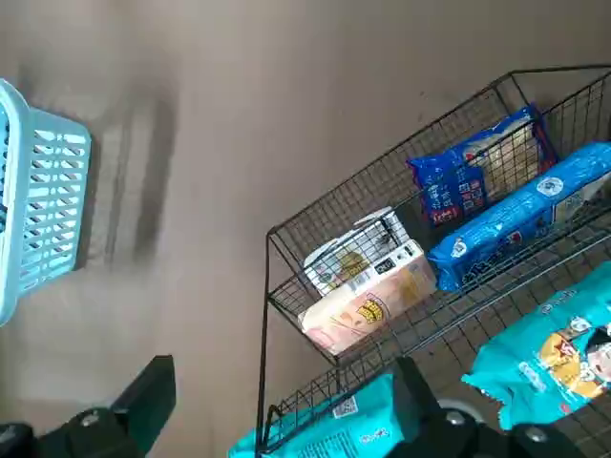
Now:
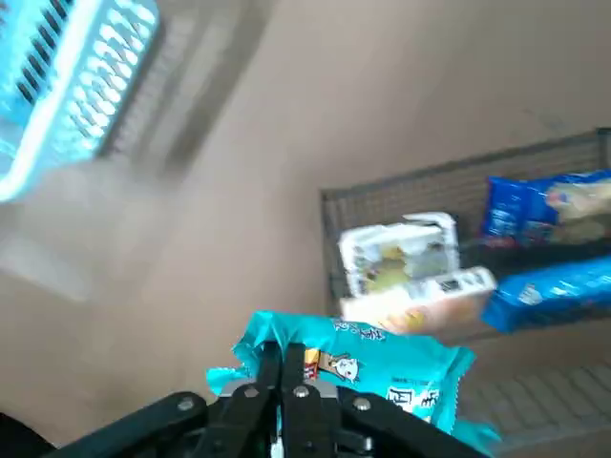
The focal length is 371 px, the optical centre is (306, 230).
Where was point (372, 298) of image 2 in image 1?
[323, 301]
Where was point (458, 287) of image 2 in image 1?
[392, 265]
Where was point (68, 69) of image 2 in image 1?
[14, 201]
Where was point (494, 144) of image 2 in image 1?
[405, 131]
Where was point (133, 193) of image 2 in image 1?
[116, 288]
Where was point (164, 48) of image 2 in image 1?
[103, 158]
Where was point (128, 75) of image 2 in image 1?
[80, 191]
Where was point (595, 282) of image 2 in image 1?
[511, 215]
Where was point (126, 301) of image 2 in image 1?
hidden
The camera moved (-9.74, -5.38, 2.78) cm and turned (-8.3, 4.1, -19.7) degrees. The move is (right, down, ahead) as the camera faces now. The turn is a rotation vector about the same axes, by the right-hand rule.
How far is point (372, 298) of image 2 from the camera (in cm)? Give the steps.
Same point in image 1: (323, 301)
Lens distortion: small
Corrected for the turn = (323, 301) rotated by (8.3, -4.1, 19.7) degrees = (281, 245)
Parallax in x = 281 − 372 = -91 px
Pixels from centre = 281 − 306 = -25 px
Depth = (focal length × move right − pixels from centre × move ahead) ÷ parallax = (371 × (-9.74) − (-25) × 2.78) ÷ (-91) = (-3613.54 − (-69.5)) ÷ (-91) = -3544.04 ÷ (-91) = 38.9 cm
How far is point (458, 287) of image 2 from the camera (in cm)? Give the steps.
Same point in image 1: (392, 265)
Lens distortion: small
Corrected for the turn = (392, 265) rotated by (8.3, -4.1, 19.7) degrees = (357, 234)
Parallax in x = 357 − 458 = -101 px
Pixels from centre = 357 − 306 = 51 px
Depth = (focal length × move right − pixels from centre × move ahead) ÷ parallax = (371 × (-9.74) − 51 × 2.78) ÷ (-101) = (-3613.54 − 141.78) ÷ (-101) = -3755.32 ÷ (-101) = 37.2 cm
